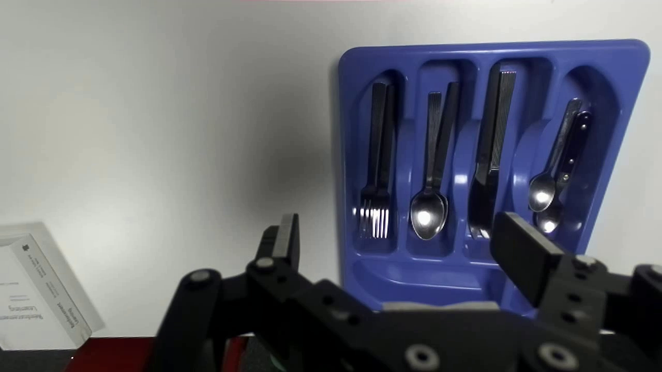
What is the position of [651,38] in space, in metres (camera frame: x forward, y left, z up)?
(0.351, -0.323, 0.146)

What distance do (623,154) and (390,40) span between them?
11.57 inches

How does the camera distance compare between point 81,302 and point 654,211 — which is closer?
point 654,211

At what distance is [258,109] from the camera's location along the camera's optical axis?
1.457 feet

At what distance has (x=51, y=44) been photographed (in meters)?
0.451

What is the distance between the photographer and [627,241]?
44.8 centimetres

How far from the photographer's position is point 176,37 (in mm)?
422

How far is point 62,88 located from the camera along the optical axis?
476mm

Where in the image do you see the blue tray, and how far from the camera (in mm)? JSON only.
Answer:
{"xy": [429, 277], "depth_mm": 496}

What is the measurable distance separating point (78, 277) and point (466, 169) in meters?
0.668

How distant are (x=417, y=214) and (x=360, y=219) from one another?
7.5 centimetres

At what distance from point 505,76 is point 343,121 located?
0.587ft

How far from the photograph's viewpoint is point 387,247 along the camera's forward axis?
48.1cm

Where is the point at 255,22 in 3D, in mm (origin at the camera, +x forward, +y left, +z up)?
(401, 79, 185)

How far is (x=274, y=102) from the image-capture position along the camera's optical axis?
1.434 ft

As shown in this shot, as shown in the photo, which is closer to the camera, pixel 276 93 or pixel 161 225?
pixel 276 93

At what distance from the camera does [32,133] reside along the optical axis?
515 mm

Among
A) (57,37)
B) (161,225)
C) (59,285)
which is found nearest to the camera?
(57,37)
